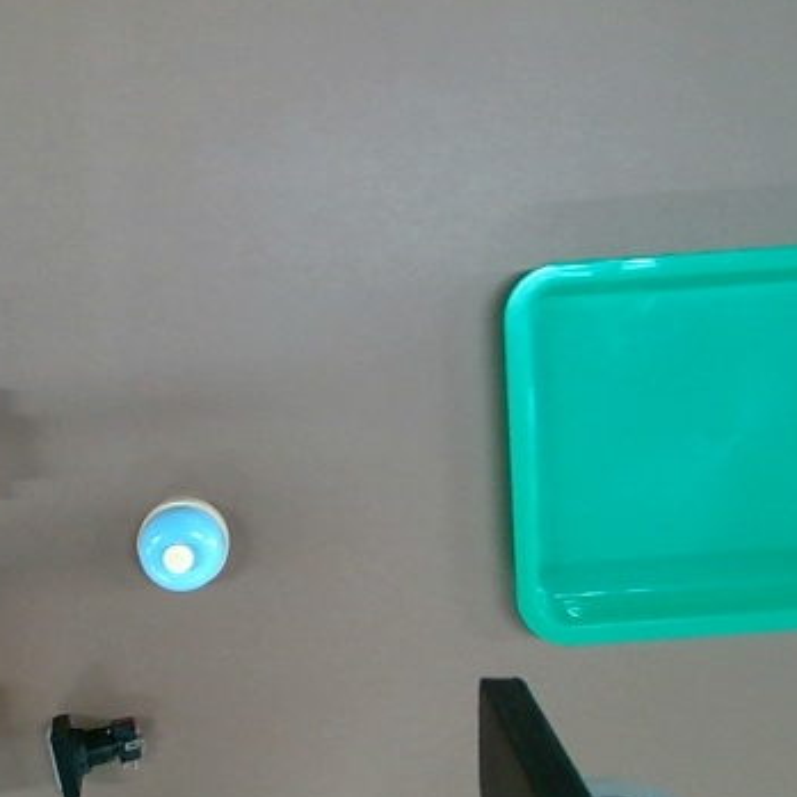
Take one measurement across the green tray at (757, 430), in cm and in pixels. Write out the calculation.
Physical size ~ 26.2 cm
Edge pixels: (746, 252), (771, 628)
Apparent size = sqrt((771 - 746)**2 + (628 - 252)**2) = 377 px
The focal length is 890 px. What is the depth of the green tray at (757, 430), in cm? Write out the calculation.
Distance = focal length * physical size / apparent size = 890 * 26.2 / 377 = 61.9 cm
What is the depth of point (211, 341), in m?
0.62
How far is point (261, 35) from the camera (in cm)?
59.5
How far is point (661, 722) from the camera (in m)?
0.65
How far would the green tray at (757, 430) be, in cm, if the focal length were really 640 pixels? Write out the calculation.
Distance = focal length * physical size / apparent size = 640 * 26.2 / 377 = 44.5 cm
